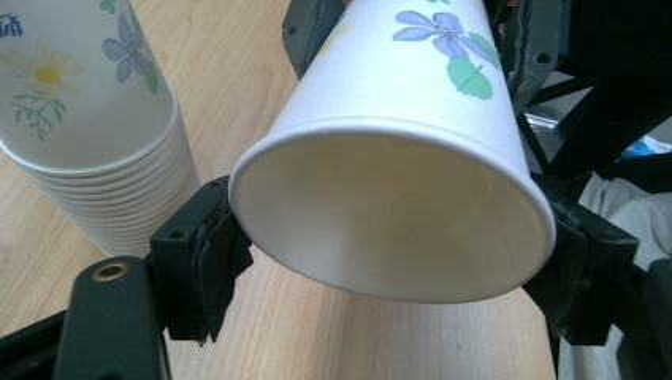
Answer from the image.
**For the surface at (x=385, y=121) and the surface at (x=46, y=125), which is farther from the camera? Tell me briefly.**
The surface at (x=46, y=125), I'd say.

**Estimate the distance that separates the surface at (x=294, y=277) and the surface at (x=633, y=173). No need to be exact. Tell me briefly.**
Best guess: 0.37 meters.

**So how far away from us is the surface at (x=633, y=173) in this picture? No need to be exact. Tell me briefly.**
Close to 0.35 meters.

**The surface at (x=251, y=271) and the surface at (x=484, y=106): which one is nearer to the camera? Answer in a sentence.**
The surface at (x=484, y=106) is closer.

